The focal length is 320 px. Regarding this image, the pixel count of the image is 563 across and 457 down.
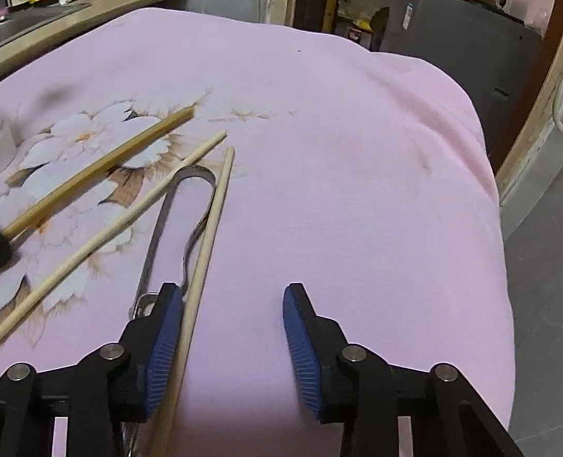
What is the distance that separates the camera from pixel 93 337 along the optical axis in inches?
4.18

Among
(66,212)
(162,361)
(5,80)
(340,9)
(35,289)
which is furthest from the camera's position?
(340,9)

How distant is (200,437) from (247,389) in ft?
0.082

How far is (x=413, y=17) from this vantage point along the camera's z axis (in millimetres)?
804

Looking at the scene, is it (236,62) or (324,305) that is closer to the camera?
(324,305)

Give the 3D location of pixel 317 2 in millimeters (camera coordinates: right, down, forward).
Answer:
(199, -962, 1130)

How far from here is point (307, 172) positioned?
0.614ft

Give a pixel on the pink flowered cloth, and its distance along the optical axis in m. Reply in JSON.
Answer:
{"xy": [336, 122], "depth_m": 0.225}

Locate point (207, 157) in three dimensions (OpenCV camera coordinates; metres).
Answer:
(-0.044, -0.042, 0.183)

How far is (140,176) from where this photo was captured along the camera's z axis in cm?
16.4

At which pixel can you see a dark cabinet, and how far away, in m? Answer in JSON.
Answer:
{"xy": [466, 39], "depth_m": 0.774}

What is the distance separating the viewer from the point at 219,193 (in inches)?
6.51

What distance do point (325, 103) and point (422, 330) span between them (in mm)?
184

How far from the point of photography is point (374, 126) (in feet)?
0.750

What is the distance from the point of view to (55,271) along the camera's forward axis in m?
0.117

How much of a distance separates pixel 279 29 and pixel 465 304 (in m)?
0.361

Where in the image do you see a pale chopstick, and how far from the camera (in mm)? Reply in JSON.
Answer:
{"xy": [216, 205], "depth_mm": 160}

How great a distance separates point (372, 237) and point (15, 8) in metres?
0.950

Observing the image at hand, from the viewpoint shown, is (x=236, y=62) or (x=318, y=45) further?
(x=318, y=45)

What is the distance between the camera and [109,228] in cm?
13.9
